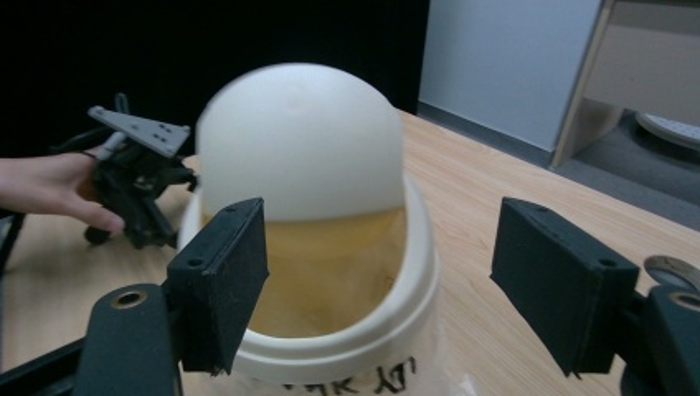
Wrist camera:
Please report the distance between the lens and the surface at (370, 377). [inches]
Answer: 6.2 inches
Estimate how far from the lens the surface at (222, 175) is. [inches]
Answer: 5.9 inches
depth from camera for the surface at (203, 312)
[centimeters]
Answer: 6.7 centimeters
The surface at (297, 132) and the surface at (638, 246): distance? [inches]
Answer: 15.6 inches
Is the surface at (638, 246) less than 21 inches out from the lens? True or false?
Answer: true
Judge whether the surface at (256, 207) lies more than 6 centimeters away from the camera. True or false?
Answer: true
